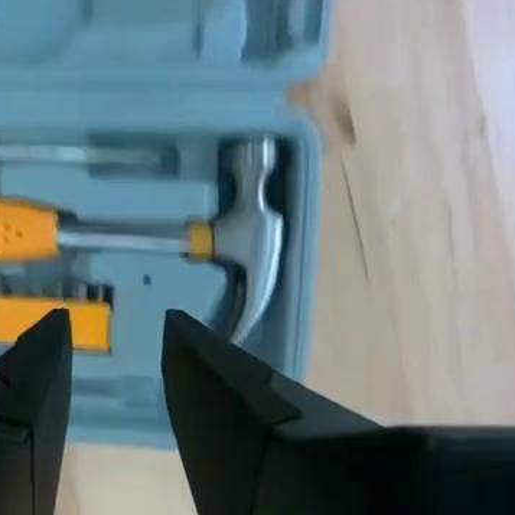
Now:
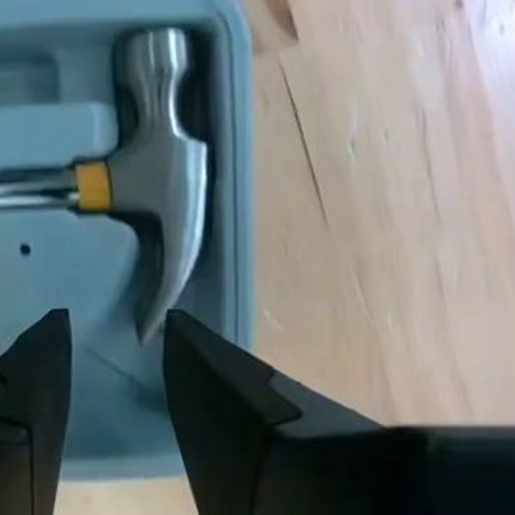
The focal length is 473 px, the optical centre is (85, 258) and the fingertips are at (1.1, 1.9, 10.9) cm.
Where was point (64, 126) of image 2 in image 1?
[182, 196]
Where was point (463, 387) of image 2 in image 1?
[470, 409]
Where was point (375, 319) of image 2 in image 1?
[404, 360]
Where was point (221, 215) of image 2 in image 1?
[290, 270]
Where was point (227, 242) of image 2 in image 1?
[293, 291]
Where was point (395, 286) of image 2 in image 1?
[421, 337]
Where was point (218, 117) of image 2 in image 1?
[294, 200]
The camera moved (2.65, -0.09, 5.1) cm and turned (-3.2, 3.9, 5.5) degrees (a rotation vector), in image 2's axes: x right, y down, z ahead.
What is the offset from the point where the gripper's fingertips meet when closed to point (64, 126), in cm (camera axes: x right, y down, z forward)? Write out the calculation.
Match in image 1: (182, 196)
Lens distortion: small
With the camera's turn undone = (182, 196) rotated by (3.2, -3.9, -5.5) degrees = (142, 162)
Disparity in x = 142 - 64 = 78 px
Pixels from centre = 142 - 85 = 57 px
Depth = (focal length · move right - pixels from centre · move ahead) / disparity = (473 · 2.65 - 57 · 5.1) / 78 = (1253.45 - 290.7) / 78 = 962.75 / 78 = 12.3 cm
Right of the camera = (x - centre x) · depth / focal length = (64 - 85) · 12.3 / 473 = -0.5 cm
Down from the camera = (y - centre y) · depth / focal length = (126 - 258) · 12.3 / 473 = -3.4 cm
Offset = (right, down, depth) - fingertips = (-0.5, -3.4, 12.3) - (1.1, 1.9, 10.9) = (-1.6, -5.3, 1.4) cm
If I closed now, would that point be between the fingertips? no
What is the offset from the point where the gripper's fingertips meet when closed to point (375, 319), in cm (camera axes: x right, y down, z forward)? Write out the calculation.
Match in image 1: (404, 360)
Lens distortion: small
With the camera's turn undone = (404, 360) rotated by (3.2, -3.9, -5.5) degrees = (363, 301)
Disparity in y = 301 - 319 = -18 px
Pixels from centre = 301 - 258 = 43 px
Depth = (focal length · move down - pixels from centre · move ahead) / disparity = (473 · (-0.09) - 43 · 5.1) / (-18) = (-42.57 - 219.3) / (-18) = -261.87 / (-18) = 14.5 cm
Right of the camera = (x - centre x) · depth / focal length = (375 - 85) · 14.5 / 473 = 8.9 cm
Down from the camera = (y - centre y) · depth / focal length = (319 - 258) · 14.5 / 473 = 1.9 cm
Offset = (right, down, depth) - fingertips = (8.9, 1.9, 14.5) - (1.1, 1.9, 10.9) = (7.8, 0.0, 3.6) cm
If I closed now, would that point be between the fingertips? no
